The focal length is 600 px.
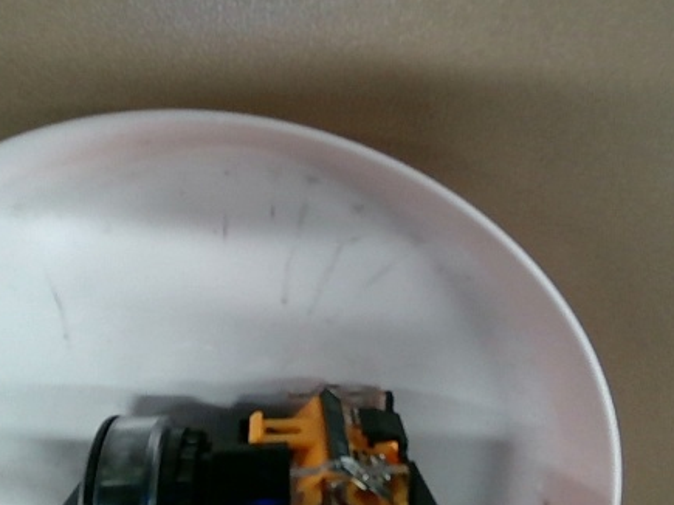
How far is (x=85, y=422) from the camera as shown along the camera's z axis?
14.3 centimetres

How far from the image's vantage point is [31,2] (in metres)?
0.117

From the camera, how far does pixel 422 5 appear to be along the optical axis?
0.392 feet

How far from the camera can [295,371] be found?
0.461ft

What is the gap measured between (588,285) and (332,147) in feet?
0.227

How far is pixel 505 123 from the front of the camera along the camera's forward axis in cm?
12.7

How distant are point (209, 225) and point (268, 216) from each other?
0.013 metres

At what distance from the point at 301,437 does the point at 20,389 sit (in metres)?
0.070

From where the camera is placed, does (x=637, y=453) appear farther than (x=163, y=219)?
Yes

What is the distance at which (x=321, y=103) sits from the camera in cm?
12.5

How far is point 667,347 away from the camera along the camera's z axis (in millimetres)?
144

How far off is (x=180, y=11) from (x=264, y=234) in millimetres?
48

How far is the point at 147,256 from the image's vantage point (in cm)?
13.0

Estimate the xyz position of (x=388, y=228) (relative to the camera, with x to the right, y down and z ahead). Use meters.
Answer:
(0.011, -0.005, 0.128)

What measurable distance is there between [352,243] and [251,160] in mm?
28

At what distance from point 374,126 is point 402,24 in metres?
0.020

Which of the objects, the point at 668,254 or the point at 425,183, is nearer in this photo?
the point at 425,183

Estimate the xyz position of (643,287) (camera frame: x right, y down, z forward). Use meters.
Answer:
(0.069, 0.008, 0.139)

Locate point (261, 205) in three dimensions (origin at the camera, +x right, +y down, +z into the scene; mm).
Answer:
(-16, -10, 127)

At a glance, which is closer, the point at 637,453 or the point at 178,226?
the point at 178,226

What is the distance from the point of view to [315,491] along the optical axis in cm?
11.9
